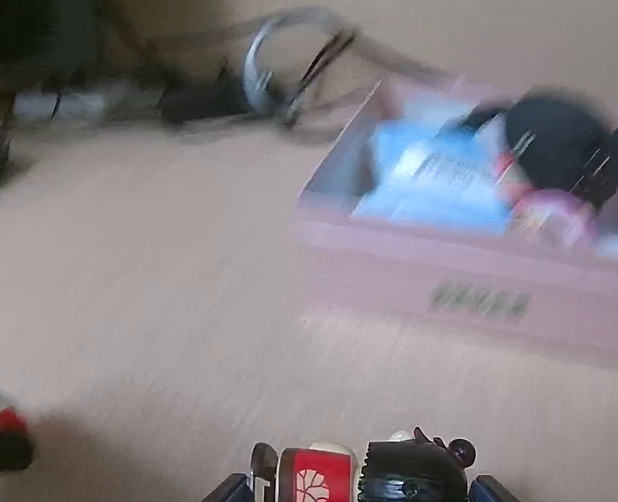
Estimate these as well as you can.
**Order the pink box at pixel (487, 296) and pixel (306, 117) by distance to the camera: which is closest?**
The pink box at pixel (487, 296) is nearer the lens.

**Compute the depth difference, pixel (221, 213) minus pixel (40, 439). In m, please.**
By about 0.145 m.

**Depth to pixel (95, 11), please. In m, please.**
About 0.419 m.

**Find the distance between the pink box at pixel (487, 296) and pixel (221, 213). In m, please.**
Around 0.206 m.

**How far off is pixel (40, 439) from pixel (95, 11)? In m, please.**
I'd say 0.359 m.

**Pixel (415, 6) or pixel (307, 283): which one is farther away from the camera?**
That would be pixel (415, 6).

